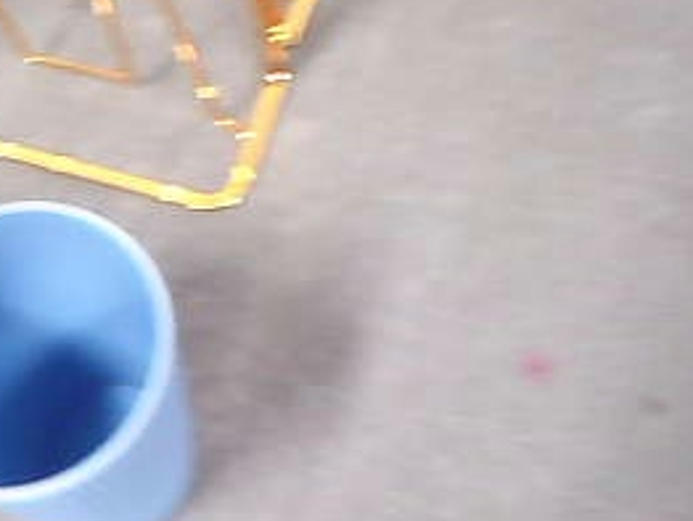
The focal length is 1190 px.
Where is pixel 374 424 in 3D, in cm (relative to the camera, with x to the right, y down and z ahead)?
(0.9, 5.5, 39.8)

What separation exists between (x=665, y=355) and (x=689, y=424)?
0.024 meters

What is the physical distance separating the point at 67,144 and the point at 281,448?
149 mm

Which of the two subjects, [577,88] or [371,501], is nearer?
[371,501]

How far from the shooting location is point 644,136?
438 millimetres

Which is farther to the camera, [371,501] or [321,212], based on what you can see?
[321,212]

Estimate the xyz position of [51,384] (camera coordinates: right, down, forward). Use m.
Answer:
(-0.099, 0.042, 0.394)

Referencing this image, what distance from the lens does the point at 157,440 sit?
12.53 inches

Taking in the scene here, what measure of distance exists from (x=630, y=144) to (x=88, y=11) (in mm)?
214

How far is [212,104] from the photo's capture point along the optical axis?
1.466 feet

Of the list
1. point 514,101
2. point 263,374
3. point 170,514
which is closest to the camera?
point 170,514

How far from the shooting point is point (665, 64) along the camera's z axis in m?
0.450

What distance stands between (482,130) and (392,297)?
72 mm

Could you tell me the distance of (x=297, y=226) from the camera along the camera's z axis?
43.2 cm

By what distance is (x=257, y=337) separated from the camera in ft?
1.358

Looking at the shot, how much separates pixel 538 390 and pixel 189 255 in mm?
131

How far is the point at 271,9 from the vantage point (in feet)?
1.372

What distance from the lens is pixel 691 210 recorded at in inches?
16.73

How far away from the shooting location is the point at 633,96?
44.6 centimetres

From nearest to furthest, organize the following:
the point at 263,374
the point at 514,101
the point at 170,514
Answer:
1. the point at 170,514
2. the point at 263,374
3. the point at 514,101

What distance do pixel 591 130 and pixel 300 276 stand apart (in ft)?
0.377

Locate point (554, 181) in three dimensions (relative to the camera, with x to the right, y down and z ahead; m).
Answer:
(0.072, -0.027, 0.433)
